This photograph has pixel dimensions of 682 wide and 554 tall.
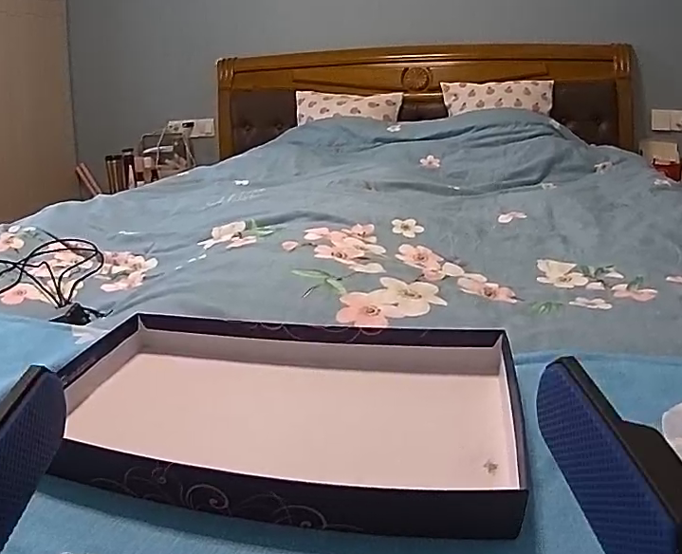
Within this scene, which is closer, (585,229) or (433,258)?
(433,258)

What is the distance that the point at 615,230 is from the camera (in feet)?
3.561

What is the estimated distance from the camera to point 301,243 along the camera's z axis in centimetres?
86.9

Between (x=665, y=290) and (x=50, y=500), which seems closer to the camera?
(x=50, y=500)

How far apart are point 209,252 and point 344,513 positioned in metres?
0.732

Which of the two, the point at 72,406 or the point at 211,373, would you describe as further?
the point at 211,373

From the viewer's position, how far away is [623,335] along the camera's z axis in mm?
628

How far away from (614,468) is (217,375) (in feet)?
1.243

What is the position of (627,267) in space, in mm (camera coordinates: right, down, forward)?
(482, -4, 899)

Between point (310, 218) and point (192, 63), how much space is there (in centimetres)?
190.5

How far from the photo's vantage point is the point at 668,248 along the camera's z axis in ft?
3.179

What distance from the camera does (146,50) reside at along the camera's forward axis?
263.5 cm

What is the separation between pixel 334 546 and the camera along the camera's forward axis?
26.4 centimetres

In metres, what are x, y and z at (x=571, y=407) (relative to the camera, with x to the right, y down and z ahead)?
(0.043, 0.025, 0.102)

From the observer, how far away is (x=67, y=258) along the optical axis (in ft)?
3.538

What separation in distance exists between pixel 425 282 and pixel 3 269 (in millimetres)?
755

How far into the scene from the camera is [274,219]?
3.510 ft
